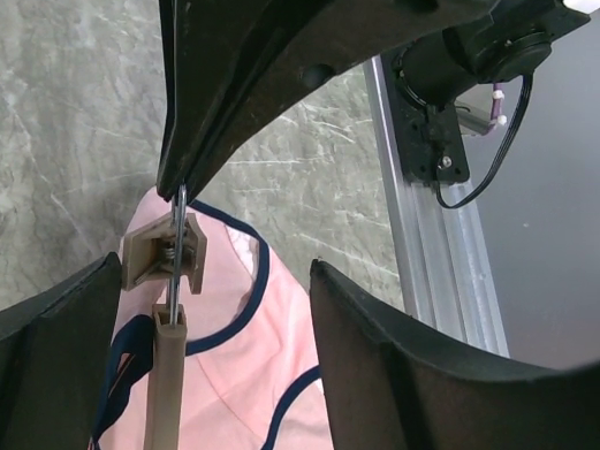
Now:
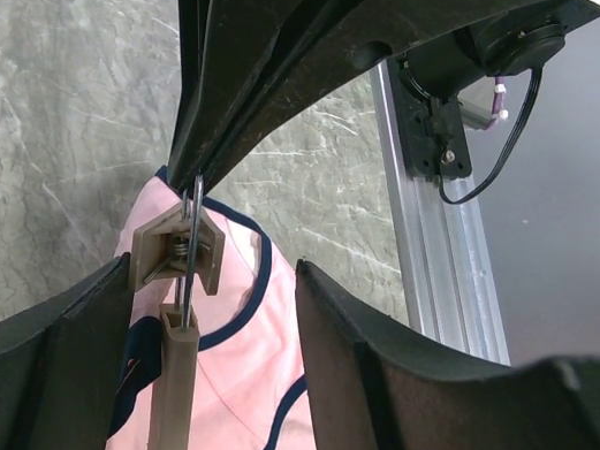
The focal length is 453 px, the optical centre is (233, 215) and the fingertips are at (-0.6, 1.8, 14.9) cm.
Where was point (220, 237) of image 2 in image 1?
[203, 241]
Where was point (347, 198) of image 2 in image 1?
[344, 204]
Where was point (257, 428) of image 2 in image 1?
[256, 427]
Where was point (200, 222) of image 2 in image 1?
[186, 227]
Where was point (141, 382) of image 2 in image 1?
[134, 377]
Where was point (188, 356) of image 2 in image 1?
[176, 351]
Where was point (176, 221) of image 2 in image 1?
[166, 227]
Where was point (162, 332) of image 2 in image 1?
[154, 329]
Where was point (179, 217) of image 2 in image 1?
[169, 223]
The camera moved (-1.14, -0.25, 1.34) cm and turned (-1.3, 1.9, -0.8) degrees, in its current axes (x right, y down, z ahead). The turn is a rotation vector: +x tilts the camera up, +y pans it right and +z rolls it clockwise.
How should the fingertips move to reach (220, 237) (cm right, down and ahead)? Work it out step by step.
Match in image 1: (203, 241)
Lens distortion: small
Without the rotation = (203, 241) rotated by (1.3, -1.9, 0.8) degrees = (188, 230)
Disparity in x = 188 - 220 = -32 px
Pixels from centre = 188 - 233 = -45 px
Depth = (focal length * move right - pixels from centre * move ahead) / disparity = (453 * (-1.14) - (-45) * 1.34) / (-32) = (-516.42 - (-60.3)) / (-32) = -456.12 / (-32) = 14.3 cm
Right of the camera = (x - centre x) * depth / focal length = (220 - 233) * 14.3 / 453 = -0.4 cm
Down from the camera = (y - centre y) * depth / focal length = (237 - 215) * 14.3 / 453 = 0.7 cm
From the fingertips = (right, down, depth) - fingertips = (-0.4, 0.7, 14.3) - (-0.6, 1.8, 14.9) = (0.2, -1.1, -0.6) cm
If I closed now, would that point be between the fingertips? maybe
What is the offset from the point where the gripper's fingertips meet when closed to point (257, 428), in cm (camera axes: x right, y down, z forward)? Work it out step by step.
Match in image 1: (256, 427)
Lens distortion: small
Without the rotation = (256, 427) rotated by (1.3, -1.9, 0.8) degrees = (238, 415)
Disparity in x = 238 - 257 = -19 px
Pixels from centre = 238 - 233 = 5 px
Depth = (focal length * move right - pixels from centre * move ahead) / disparity = (453 * (-1.14) - 5 * 1.34) / (-19) = (-516.42 - 6.7) / (-19) = -523.12 / (-19) = 27.5 cm
Right of the camera ~ 1.5 cm
Down from the camera ~ 13.1 cm
From the fingertips = (right, down, depth) - fingertips = (1.5, 13.1, 27.5) - (-0.6, 1.8, 14.9) = (2.1, 11.3, 12.6) cm
If I closed now, would that point be between the fingertips? no
